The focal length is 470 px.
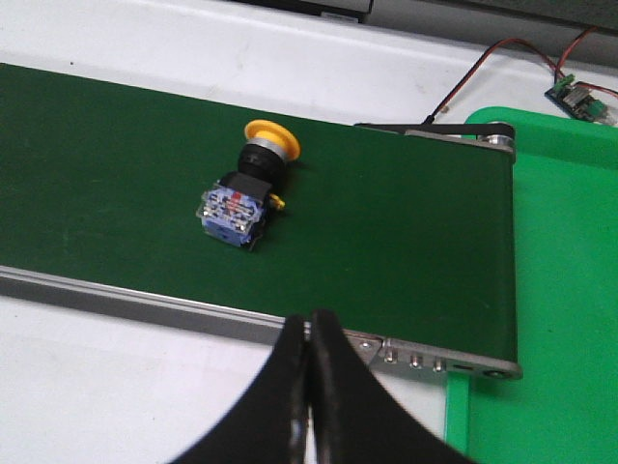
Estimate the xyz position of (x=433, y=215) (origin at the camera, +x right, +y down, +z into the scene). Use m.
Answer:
(0.083, -0.004, 0.311)

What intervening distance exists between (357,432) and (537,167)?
404mm

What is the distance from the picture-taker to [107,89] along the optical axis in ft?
1.110

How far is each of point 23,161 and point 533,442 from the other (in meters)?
0.377

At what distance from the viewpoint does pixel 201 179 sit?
1.026ft

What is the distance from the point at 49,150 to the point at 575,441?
15.49 inches

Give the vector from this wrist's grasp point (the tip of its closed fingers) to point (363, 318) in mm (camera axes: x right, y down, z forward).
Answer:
(31, 25, 161)

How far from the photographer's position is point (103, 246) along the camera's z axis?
0.940ft

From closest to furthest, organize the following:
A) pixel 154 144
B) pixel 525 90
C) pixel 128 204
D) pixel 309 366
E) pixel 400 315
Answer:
1. pixel 309 366
2. pixel 400 315
3. pixel 128 204
4. pixel 154 144
5. pixel 525 90

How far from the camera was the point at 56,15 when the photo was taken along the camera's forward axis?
18.14 inches

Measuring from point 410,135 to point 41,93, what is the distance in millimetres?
260

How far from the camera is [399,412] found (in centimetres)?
7.2

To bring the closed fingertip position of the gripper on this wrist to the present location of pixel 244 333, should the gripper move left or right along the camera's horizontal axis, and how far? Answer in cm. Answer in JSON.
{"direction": "left", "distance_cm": 4.2}

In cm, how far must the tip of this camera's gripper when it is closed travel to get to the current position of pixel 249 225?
16.9

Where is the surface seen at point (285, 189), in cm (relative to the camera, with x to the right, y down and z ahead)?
(-1.4, -2.0, 31.3)

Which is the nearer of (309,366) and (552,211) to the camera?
(309,366)

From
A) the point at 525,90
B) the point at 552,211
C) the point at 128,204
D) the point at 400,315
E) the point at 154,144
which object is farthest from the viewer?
the point at 525,90

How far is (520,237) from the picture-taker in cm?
38.2

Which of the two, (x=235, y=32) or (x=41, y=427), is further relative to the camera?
(x=235, y=32)

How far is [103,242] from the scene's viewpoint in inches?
11.33

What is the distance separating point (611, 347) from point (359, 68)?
12.26 inches

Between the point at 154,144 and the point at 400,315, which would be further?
the point at 154,144

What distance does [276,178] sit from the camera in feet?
1.005

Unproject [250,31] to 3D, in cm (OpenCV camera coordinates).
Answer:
(-5.4, -18.6, 46.9)

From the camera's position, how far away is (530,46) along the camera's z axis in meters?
0.459

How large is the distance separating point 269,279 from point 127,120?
0.495 ft

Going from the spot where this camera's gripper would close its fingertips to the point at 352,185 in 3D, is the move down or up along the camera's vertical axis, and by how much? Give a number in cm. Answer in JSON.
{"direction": "up", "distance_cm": 5.6}
